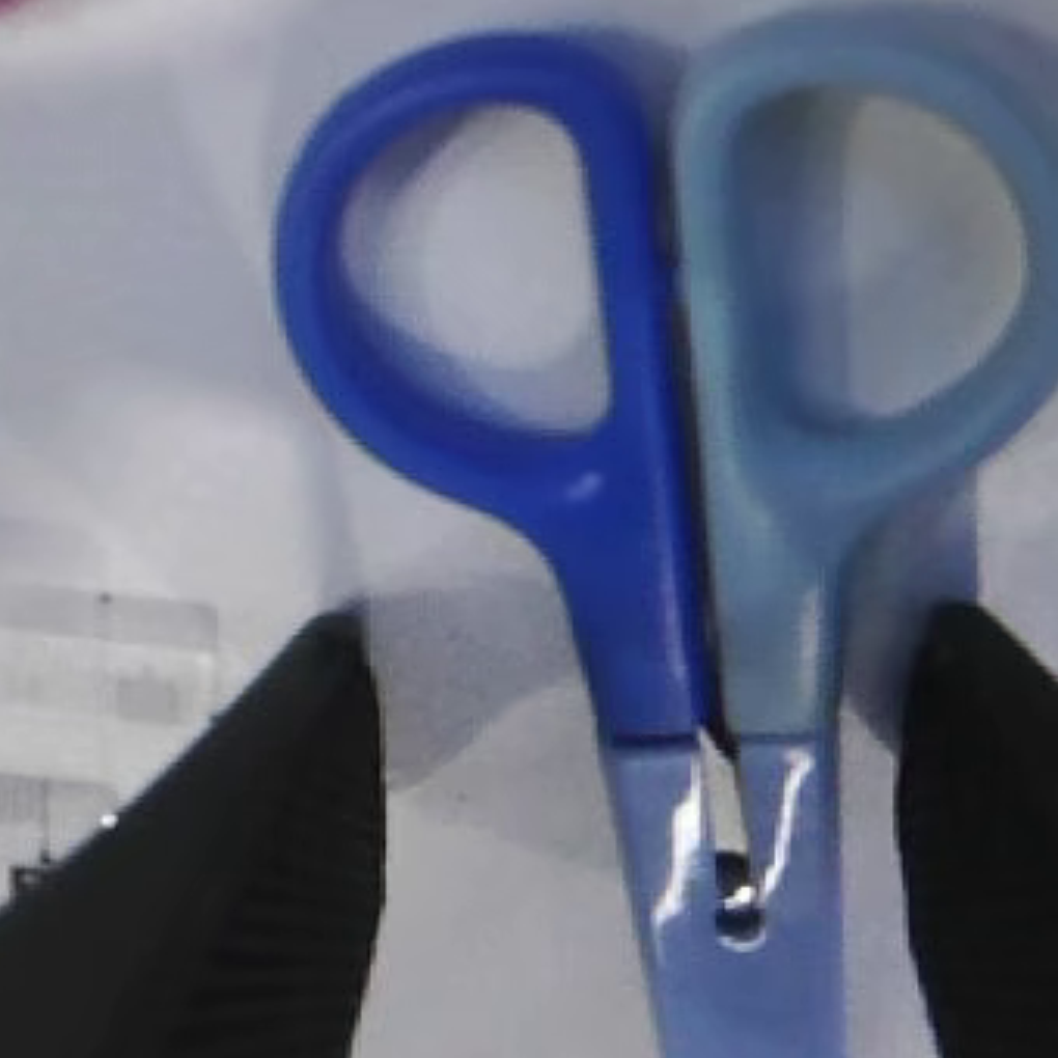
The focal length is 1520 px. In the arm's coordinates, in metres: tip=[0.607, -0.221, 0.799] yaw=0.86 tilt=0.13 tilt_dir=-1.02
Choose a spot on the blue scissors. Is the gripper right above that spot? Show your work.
Blue scissors: at (689, 455)
Going straight down, the gripper lands at: (633, 653)
Offset right in the image ≈ 0.004 m
Offset up in the image ≈ 0.021 m
Image right, in the arm's axes = (cos(yaw), sin(yaw)) = (cos(0.86), sin(0.86)) = (0.652, 0.758)
Image up, in the arm's axes = (-sin(yaw), cos(yaw)) = (-0.758, 0.652)
Move = offset right × image right + offset up × image up = 0.004 × (0.652, 0.758) + 0.021 × (-0.758, 0.652) = (-0.013, 0.017) m
New position = tip + move = (0.607, -0.221) + (-0.013, 0.017) = (0.594, -0.204) m
Length of the move = √((-0.013)² + 0.017²) = 0.021 m
Lined up (within 0.02 m)? 0.021 ≥ 0.02, so no
